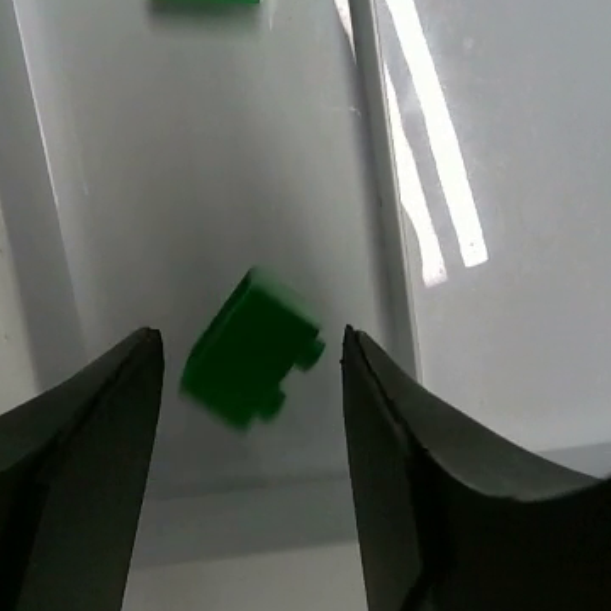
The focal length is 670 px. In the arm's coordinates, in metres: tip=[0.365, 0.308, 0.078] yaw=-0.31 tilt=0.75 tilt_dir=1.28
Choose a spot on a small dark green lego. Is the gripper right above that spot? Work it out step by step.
Small dark green lego: pixel (262, 336)
Spot straight below the gripper: (258, 317)
Error right in the picture: about 0.001 m
Error up in the picture: about -0.006 m
Picture right, in the arm's axes = (cos(yaw), sin(yaw)) = (cos(-0.31), sin(-0.31)) = (0.952, -0.305)
Picture up, in the arm's axes = (-sin(yaw), cos(yaw)) = (0.305, 0.952)
Move = error right * picture right + error up * picture up = 0.001 * (0.952, -0.305) + (-0.006) * (0.305, 0.952) = (-0.001, -0.006) m
New position = tip + move = (0.365, 0.308) + (-0.001, -0.006) = (0.364, 0.302) m
Distance to move = sqrt((-0.001)^2 + (-0.006)^2) = 0.006 m
Lined up (within 0.02 m)? 0.006 < 0.02, so yes
